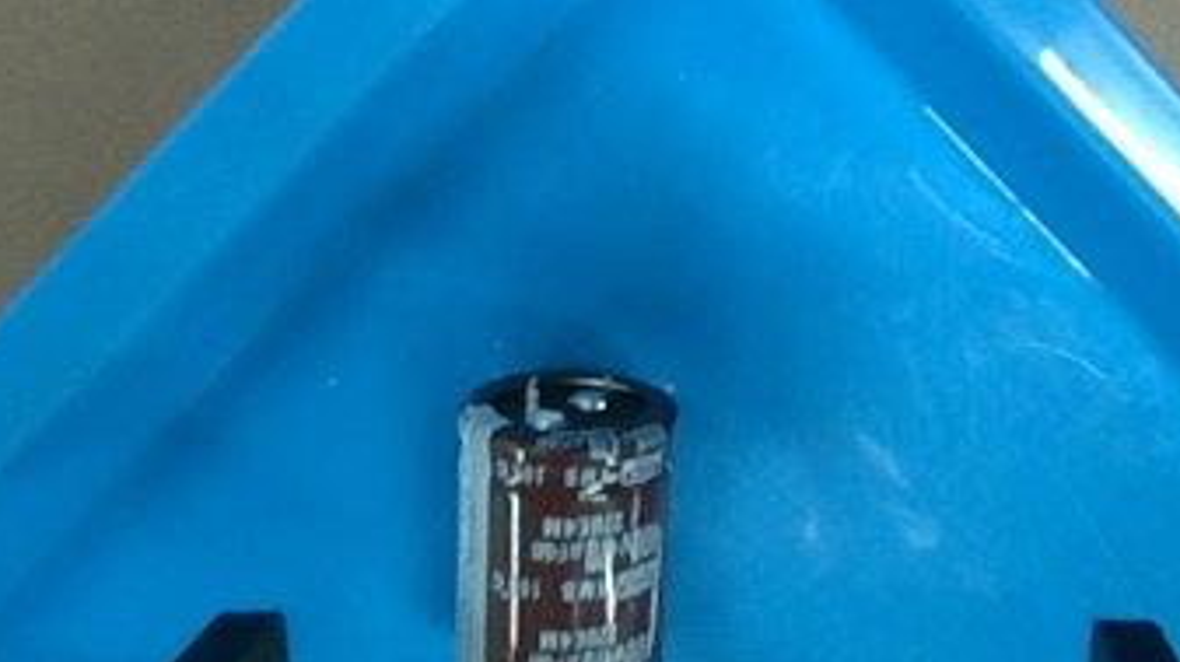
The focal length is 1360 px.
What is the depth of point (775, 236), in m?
0.202
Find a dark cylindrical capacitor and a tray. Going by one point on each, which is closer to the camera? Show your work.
Dark cylindrical capacitor: at (565, 453), depth ≈ 17.7 cm
Tray: at (705, 92), depth ≈ 19.7 cm
Compare the depths: 17.7 < 19.7
Answer: dark cylindrical capacitor
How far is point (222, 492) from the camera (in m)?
0.202
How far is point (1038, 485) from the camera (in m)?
0.213
